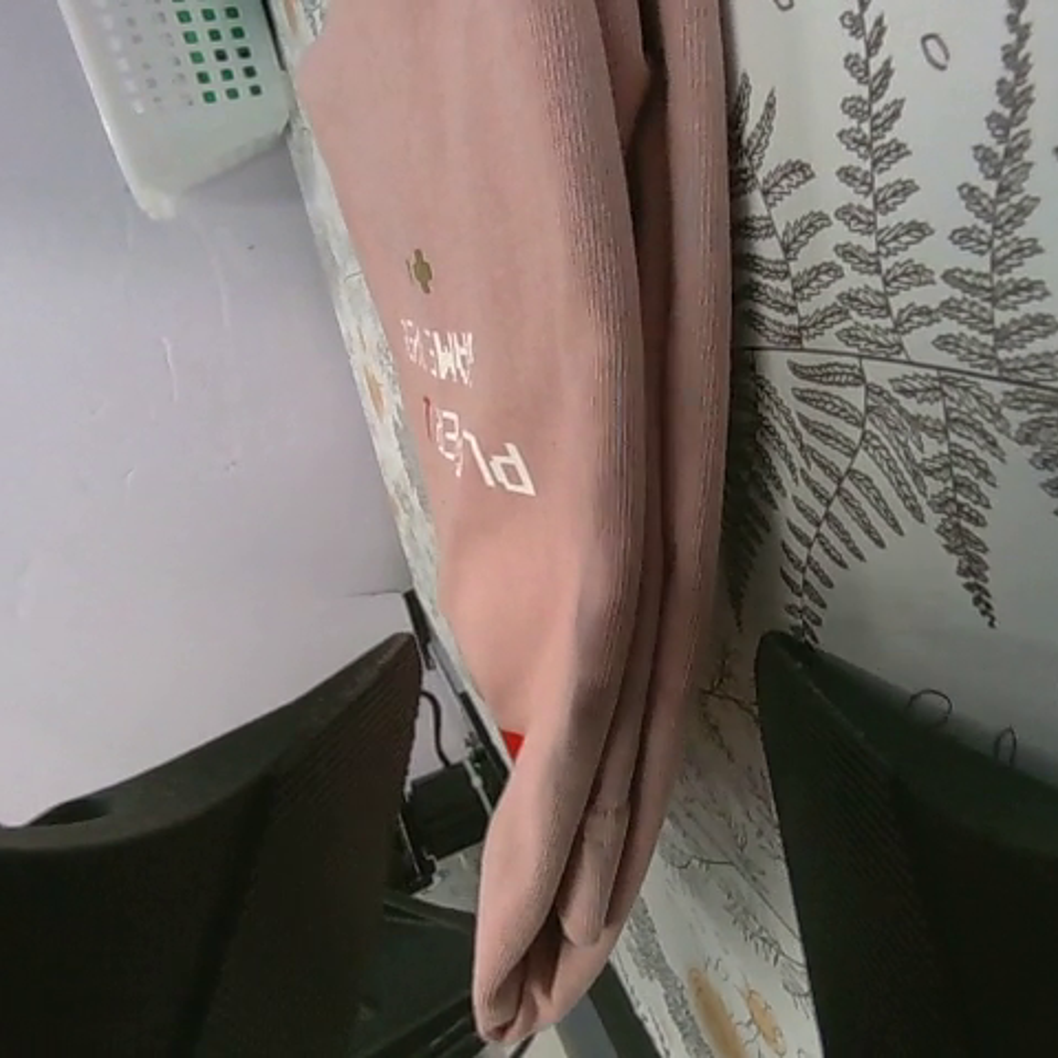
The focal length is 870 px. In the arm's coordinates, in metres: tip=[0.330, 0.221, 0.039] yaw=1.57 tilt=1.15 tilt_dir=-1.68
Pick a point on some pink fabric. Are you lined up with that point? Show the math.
Pink fabric: at (523, 153)
Going straight down, the gripper lands at: (736, 598)
Error right in the picture: about -0.039 m
Error up in the picture: about 0.070 m
Picture right, in the arm's axes = (cos(yaw), sin(yaw)) = (cos(1.57), sin(1.57)) = (0.001, 1.000)
Picture up, in the arm's axes = (-sin(yaw), cos(yaw)) = (-1.000, 0.001)
Move = error right * picture right + error up * picture up = -0.039 * (0.001, 1.000) + 0.070 * (-1.000, 0.001) = (-0.070, -0.039) m
New position = tip + move = (0.330, 0.221) + (-0.070, -0.039) = (0.260, 0.182) m
Distance to move = sqrt((-0.070)^2 + (-0.039)^2) = 0.080 m
Lined up (within 0.02 m)? 0.080 >= 0.02, so no
